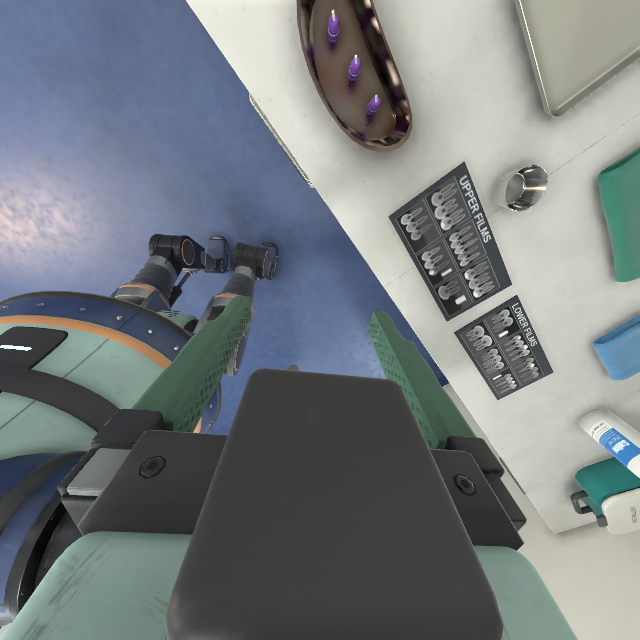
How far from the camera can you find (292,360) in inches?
64.20

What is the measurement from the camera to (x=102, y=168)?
1129mm

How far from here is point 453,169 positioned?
37.6cm

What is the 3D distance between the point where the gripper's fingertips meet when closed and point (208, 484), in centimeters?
12.6

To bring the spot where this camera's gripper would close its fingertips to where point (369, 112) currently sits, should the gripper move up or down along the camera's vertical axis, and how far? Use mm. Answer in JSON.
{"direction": "up", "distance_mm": 279}

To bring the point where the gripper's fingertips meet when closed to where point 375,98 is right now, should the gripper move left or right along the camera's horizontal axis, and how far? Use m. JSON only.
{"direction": "right", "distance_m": 0.074}

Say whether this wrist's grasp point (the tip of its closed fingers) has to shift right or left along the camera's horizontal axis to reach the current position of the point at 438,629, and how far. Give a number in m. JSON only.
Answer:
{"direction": "right", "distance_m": 0.016}

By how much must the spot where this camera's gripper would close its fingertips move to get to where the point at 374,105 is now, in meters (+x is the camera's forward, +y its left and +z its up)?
(0.148, -0.075, 0.269)

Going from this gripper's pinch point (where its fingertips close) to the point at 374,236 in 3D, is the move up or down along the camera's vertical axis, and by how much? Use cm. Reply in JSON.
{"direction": "up", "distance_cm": 13.8}

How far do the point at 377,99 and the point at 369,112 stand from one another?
29 millimetres

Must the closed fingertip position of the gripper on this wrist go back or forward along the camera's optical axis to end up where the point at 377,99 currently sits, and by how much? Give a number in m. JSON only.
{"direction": "forward", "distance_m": 0.142}

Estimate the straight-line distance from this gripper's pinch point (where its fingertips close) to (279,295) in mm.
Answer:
1283

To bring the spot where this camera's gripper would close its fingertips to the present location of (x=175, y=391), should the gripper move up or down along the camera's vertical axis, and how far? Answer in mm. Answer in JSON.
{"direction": "down", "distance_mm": 27}

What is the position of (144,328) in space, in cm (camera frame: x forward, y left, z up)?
(36.9, 26.0, -1.3)

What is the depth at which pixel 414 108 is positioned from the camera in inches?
13.57

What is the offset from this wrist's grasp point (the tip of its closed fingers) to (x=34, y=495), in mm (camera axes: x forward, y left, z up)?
(31, 223, -144)

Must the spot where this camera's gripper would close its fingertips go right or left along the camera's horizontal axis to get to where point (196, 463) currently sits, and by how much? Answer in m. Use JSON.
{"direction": "left", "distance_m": 0.020}

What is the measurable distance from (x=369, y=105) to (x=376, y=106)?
1.4 cm

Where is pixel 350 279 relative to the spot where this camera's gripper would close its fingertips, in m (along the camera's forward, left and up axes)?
(1.220, -0.176, 0.223)
